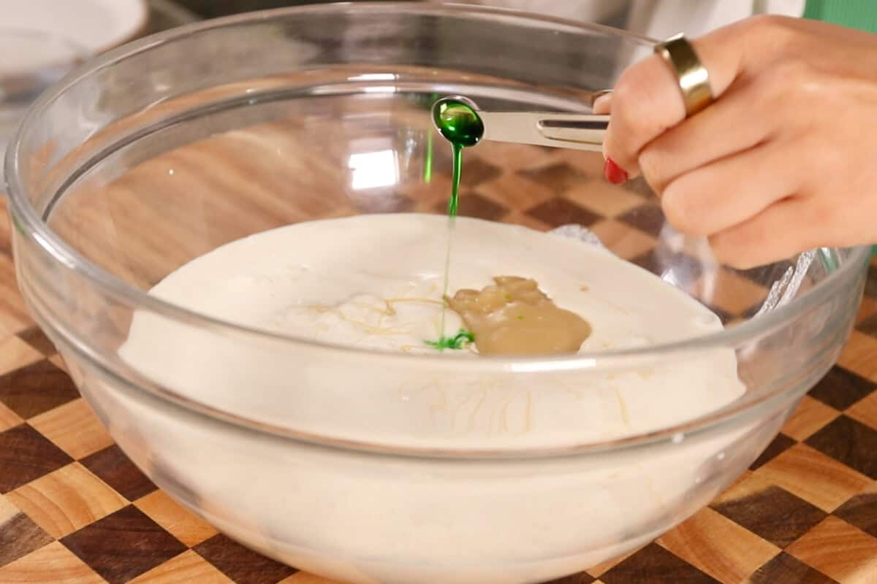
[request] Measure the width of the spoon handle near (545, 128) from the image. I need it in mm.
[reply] 9
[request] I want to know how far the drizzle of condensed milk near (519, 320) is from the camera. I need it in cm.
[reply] 53.0
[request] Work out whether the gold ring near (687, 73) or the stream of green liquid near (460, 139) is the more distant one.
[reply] stream of green liquid
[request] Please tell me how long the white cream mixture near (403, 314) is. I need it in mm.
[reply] 177
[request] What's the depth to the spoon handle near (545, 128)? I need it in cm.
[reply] 49.5
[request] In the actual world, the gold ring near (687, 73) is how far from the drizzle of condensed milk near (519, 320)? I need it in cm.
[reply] 12.1
